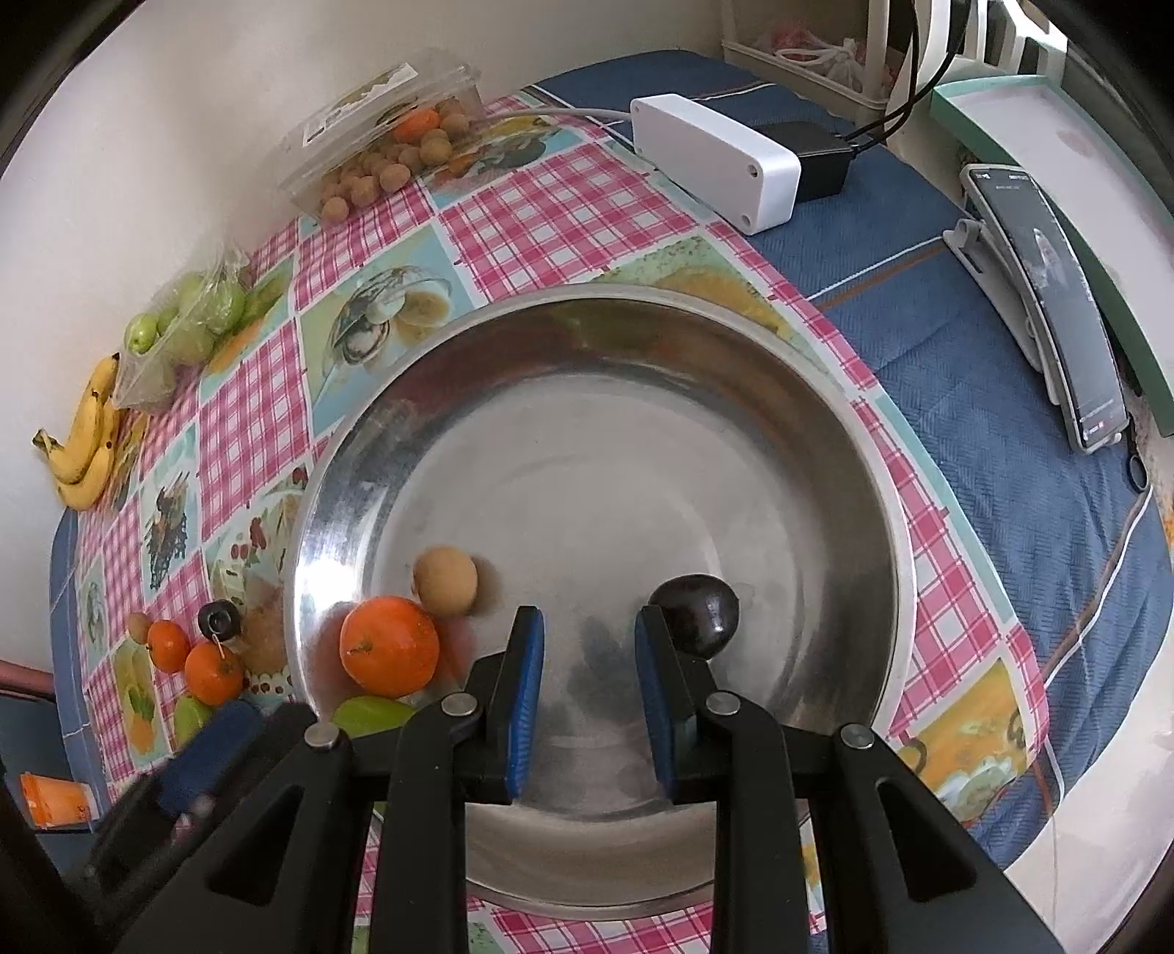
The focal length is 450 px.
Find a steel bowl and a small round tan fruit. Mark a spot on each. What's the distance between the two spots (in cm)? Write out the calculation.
Steel bowl: at (605, 442), depth: about 18.1 cm
Small round tan fruit: at (446, 571), depth: about 16.3 cm
Difference in the image plane: about 7.9 cm
Depth difference = 18.1 - 16.3 = 1.8 cm
Total distance = sqrt(difference in the image plane^2 + depth difference^2) = sqrt(7.9^2 + 1.8^2) = 8.1 cm
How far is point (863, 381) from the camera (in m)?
0.166
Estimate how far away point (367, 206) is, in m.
0.285
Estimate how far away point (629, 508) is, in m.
0.174
